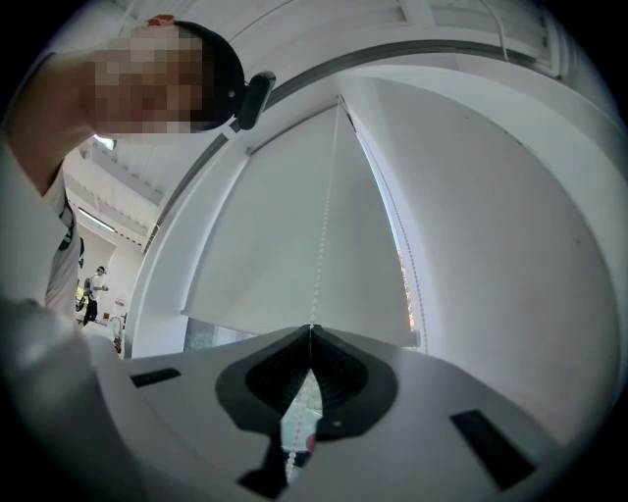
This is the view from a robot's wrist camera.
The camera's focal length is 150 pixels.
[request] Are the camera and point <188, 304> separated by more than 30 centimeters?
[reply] yes
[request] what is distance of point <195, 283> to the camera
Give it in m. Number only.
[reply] 0.490
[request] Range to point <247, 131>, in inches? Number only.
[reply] 34.8
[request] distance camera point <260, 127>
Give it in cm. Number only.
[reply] 86.3
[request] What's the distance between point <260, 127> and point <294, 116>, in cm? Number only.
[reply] 27.0
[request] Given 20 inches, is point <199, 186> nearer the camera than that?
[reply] no
